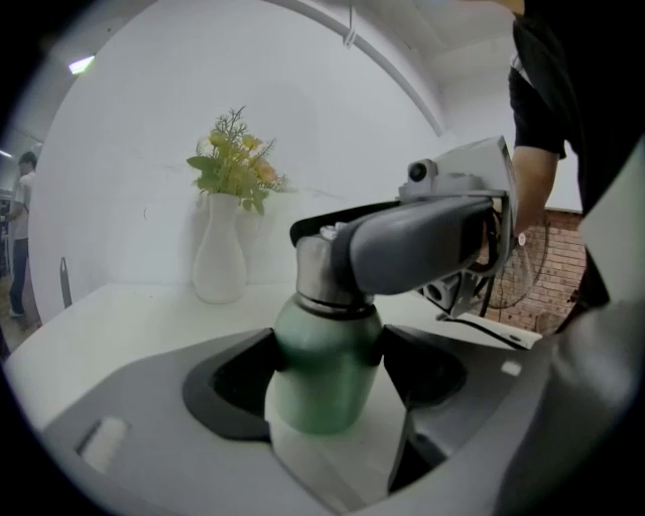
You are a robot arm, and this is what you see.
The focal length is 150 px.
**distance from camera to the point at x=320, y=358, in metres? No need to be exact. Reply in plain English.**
In camera coordinates, the point at x=320, y=358 has a depth of 0.08 metres.

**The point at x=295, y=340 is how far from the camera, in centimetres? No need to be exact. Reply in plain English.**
The distance between the lens and the point at x=295, y=340 is 8 centimetres.

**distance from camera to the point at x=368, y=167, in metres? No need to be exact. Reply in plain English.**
Looking through the camera, the point at x=368, y=167 is about 0.56 metres away.

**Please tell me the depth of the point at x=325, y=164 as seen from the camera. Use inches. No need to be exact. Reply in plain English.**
The range from the camera to the point at x=325, y=164 is 18 inches.

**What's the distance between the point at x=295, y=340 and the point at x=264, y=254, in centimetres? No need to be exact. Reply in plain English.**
In the real scene, the point at x=295, y=340 and the point at x=264, y=254 are separated by 35 centimetres, point to point.

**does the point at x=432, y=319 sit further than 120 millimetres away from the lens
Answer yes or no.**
yes

